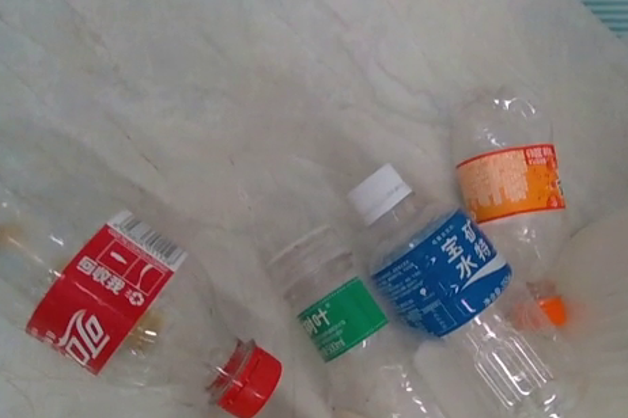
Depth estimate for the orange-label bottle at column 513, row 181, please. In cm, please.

approx. 32.2 cm

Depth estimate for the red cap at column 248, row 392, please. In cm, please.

approx. 22.0 cm

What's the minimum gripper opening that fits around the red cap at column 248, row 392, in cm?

approx. 1.7 cm

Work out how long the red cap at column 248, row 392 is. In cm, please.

approx. 2.9 cm

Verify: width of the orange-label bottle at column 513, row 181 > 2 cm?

yes

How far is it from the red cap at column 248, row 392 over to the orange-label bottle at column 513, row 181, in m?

approx. 0.201 m

